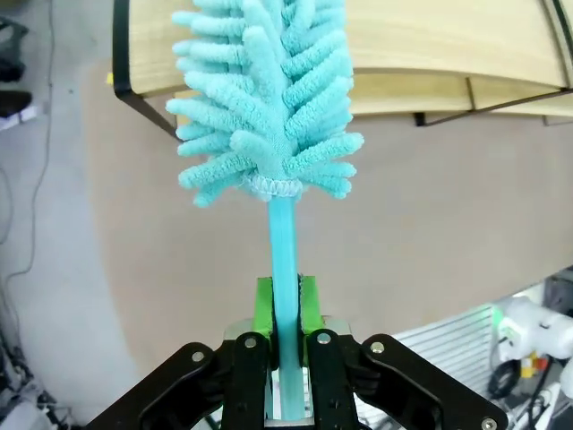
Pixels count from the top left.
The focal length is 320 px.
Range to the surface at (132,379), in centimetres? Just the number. 140.5
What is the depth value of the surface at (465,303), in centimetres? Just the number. 62.1
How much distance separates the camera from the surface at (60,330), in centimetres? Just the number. 133.2
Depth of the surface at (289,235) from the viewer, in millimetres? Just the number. 119
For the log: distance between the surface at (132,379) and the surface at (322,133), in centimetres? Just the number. 175.0
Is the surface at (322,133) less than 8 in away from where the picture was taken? yes
